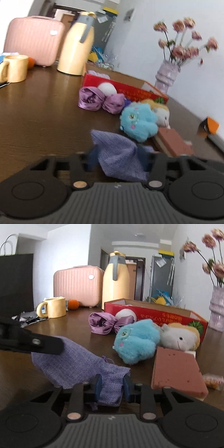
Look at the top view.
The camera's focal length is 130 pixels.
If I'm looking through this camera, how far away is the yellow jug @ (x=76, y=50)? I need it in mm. Somewhere near 509 millimeters.
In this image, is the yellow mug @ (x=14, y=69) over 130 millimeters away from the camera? Yes
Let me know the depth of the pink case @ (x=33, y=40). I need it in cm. Looks like 44.2 centimeters.
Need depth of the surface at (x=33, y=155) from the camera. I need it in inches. Roughly 6.1 inches.
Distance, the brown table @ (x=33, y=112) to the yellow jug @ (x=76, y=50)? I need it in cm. About 38.4 centimeters.
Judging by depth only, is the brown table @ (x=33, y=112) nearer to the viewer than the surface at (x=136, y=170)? No
